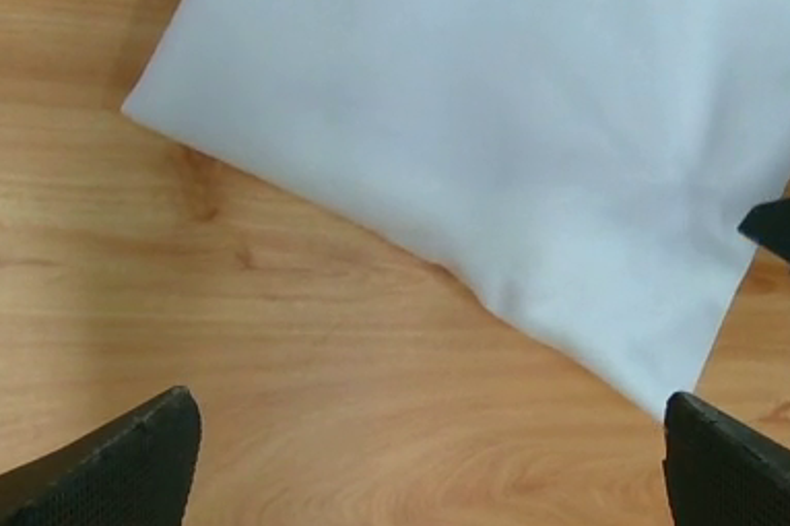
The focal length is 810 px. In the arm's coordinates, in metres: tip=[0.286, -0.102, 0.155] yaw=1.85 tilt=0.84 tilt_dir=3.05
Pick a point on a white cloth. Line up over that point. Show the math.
White cloth: pixel (500, 27)
Where the gripper would land: (275, 322)
Offset right in the image ≈ 0.072 m
Offset up in the image ≈ 0.101 m
Image right, in the arm's axes = (cos(yaw), sin(yaw)) = (cos(1.85), sin(1.85)) = (-0.276, 0.961)
Image up, in the arm's axes = (-sin(yaw), cos(yaw)) = (-0.961, -0.276)
Move = offset right · image right + offset up · image up = 0.072 · (-0.276, 0.961) + 0.101 · (-0.961, -0.276) = (-0.117, 0.041) m
Target = tip + move = (0.286, -0.102) + (-0.117, 0.041) = (0.169, -0.061) m
Distance to move = √((-0.117)² + 0.041²) = 0.124 m
Lined up to begin with (within 0.02 m)? 0.124 ≥ 0.02, so no
